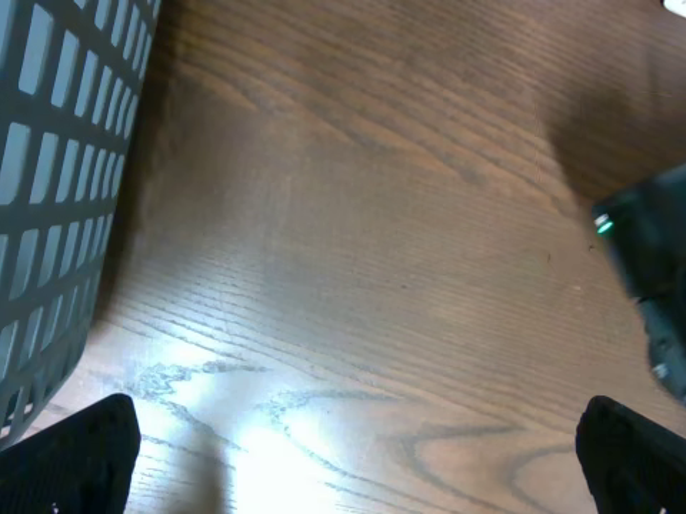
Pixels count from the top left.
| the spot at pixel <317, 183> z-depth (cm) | 35 |
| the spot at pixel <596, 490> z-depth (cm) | 9 |
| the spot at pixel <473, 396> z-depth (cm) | 38 |
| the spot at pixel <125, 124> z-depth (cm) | 27 |
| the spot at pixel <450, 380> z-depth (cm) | 38 |
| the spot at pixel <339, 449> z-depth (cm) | 37 |
